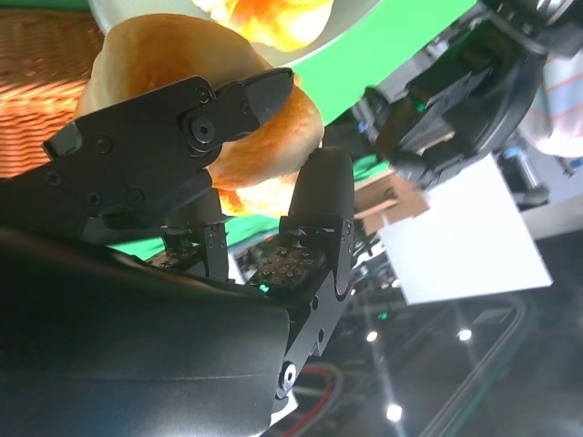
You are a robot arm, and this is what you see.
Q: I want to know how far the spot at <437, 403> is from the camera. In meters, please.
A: 3.599 m
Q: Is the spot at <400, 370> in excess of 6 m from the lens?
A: no
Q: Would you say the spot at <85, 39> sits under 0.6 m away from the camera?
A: yes
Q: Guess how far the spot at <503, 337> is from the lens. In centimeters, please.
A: 383.1 cm
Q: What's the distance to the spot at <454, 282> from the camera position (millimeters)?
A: 2651 mm
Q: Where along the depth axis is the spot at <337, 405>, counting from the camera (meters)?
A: 4.286 m
